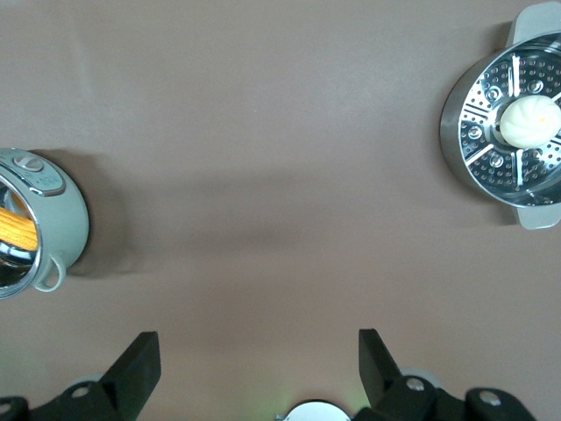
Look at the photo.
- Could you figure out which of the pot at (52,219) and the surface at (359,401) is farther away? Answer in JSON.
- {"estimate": "surface at (359,401)"}
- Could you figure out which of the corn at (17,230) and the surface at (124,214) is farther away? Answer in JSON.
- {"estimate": "surface at (124,214)"}
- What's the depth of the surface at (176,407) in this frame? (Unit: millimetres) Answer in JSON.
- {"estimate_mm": 744}
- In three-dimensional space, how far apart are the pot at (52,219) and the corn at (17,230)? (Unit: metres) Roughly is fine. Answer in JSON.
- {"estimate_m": 0.06}
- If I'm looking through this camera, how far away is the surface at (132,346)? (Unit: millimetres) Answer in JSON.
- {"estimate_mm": 134}
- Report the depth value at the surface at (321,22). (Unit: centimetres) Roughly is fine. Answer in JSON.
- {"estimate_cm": 53}
